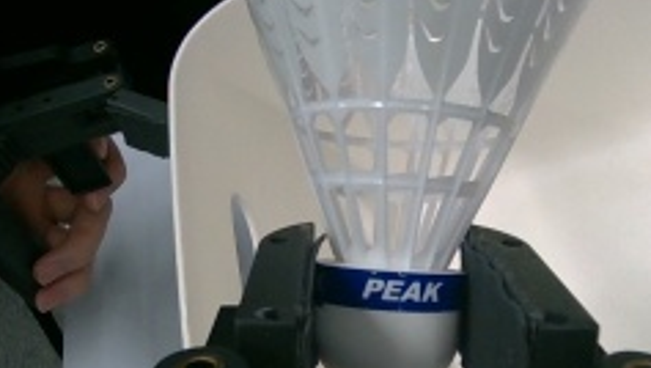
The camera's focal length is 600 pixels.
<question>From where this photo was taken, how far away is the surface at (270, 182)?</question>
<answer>about 9.1 in</answer>
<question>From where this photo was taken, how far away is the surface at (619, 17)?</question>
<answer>about 10.0 in</answer>
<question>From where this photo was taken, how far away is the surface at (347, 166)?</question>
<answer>about 3.0 in</answer>
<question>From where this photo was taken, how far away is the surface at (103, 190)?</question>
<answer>about 10.3 in</answer>
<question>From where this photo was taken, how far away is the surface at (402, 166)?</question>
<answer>about 2.9 in</answer>
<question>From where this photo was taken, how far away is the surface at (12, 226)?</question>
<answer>about 9.9 in</answer>
